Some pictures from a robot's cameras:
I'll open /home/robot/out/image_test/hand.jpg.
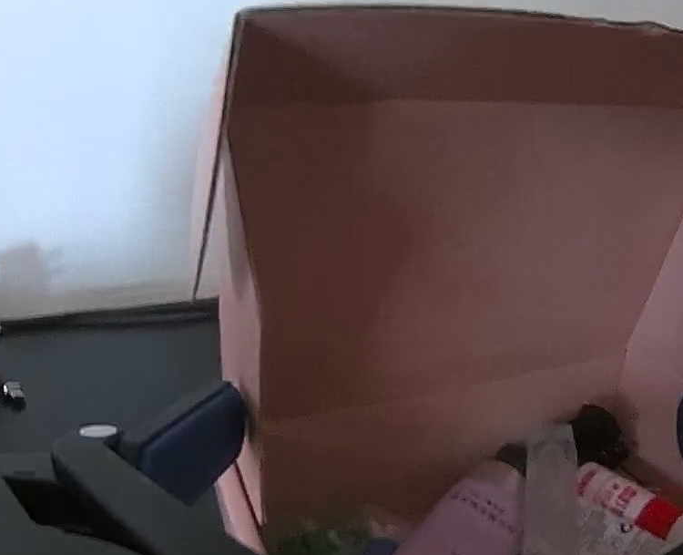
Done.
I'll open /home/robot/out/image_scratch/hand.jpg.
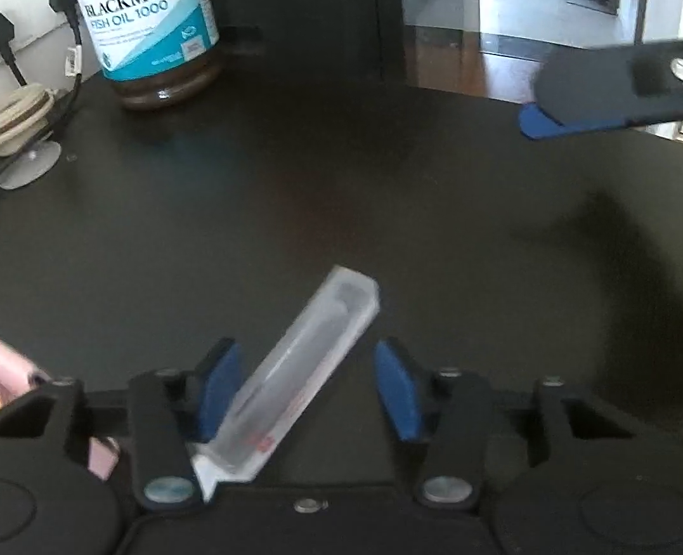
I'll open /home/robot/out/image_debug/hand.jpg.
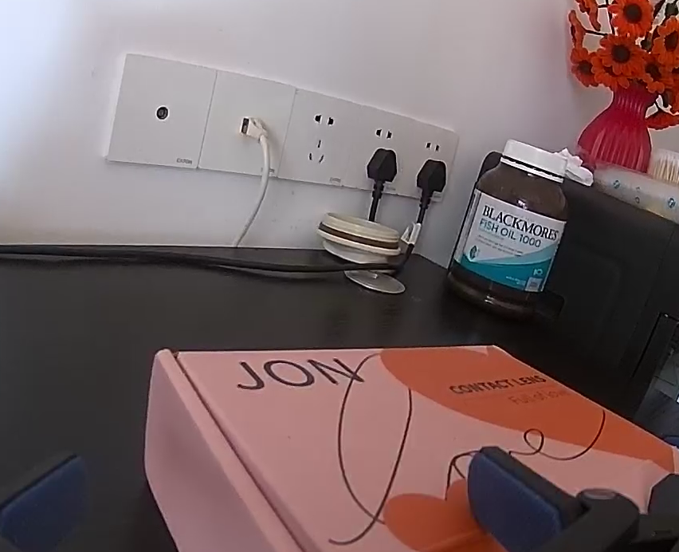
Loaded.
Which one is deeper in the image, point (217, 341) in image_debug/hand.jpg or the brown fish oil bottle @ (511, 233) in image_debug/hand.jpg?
My answer is the brown fish oil bottle @ (511, 233) in image_debug/hand.jpg.
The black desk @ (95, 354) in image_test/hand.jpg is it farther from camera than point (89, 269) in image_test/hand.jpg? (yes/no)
no
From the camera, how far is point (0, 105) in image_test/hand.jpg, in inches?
Depth: 16.8 inches.
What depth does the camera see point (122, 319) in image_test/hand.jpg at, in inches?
17.7 inches, roughly.
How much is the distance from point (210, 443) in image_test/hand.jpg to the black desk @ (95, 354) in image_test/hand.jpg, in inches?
approx 12.0 inches
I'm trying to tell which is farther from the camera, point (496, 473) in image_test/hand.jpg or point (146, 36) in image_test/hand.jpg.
Point (146, 36) in image_test/hand.jpg is further away.
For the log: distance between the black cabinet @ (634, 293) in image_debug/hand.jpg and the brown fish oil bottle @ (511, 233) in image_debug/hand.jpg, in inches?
They're about 6.1 inches apart.
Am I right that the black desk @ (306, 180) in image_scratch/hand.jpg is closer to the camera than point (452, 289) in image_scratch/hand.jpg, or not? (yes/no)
no
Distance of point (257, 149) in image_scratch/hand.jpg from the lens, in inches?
Depth: 10.9 inches.
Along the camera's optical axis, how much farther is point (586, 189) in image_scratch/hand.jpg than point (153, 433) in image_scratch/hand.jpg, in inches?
It's 6.0 inches deeper.
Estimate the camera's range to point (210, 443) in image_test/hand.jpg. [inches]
4.9 inches, roughly.
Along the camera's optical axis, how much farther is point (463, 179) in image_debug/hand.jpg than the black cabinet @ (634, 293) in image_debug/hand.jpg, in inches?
The gap is 7.1 inches.
